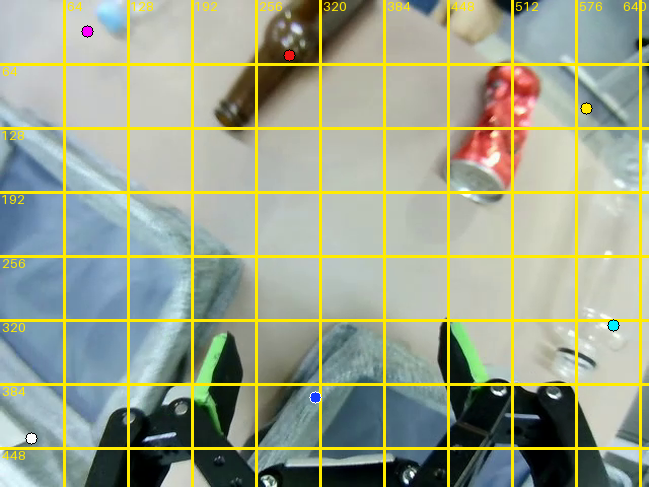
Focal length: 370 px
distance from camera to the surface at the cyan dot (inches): 12
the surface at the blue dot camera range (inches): 7
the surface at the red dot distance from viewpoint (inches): 10
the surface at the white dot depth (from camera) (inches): 8
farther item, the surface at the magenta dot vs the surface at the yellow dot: surface at the yellow dot
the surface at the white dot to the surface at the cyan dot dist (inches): 22
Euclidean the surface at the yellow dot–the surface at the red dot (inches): 67
